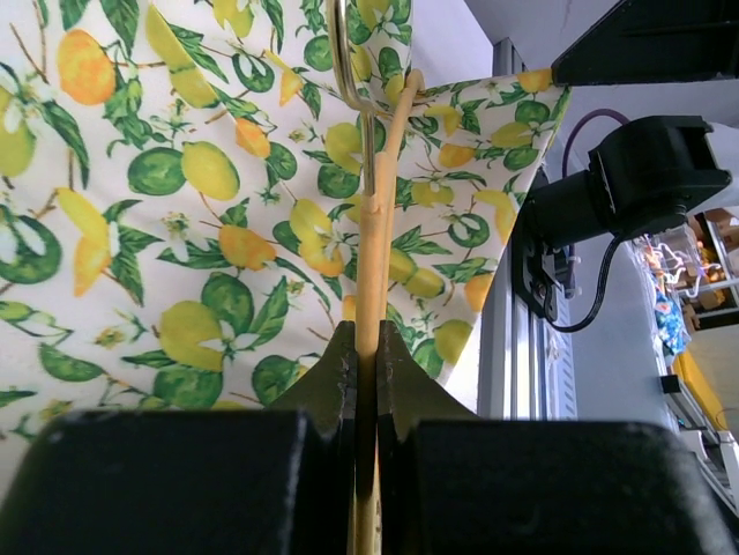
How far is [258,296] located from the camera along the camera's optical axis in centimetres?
18.6

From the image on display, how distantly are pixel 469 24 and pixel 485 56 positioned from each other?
38mm

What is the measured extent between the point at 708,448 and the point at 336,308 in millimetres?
907

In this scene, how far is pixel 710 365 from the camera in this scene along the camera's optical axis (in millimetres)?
3040

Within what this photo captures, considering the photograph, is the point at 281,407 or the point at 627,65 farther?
the point at 627,65

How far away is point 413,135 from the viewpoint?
0.881 feet

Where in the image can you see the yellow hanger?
(377,231)

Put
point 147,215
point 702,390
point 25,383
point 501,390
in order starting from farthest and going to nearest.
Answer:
point 702,390, point 501,390, point 147,215, point 25,383

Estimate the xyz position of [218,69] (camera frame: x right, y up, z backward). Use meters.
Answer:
(-0.070, 0.090, -0.204)

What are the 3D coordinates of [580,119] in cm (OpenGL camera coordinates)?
(31.4, 22.7, -68.3)

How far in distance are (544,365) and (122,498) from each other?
38.5 cm

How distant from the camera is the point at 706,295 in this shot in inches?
113.06

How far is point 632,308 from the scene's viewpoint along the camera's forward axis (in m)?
0.705

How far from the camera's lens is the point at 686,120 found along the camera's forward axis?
35.6 centimetres

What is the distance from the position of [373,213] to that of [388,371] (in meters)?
0.043

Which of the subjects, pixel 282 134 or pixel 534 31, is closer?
pixel 282 134

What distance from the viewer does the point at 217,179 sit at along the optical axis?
0.188 meters

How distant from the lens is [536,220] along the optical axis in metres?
0.420
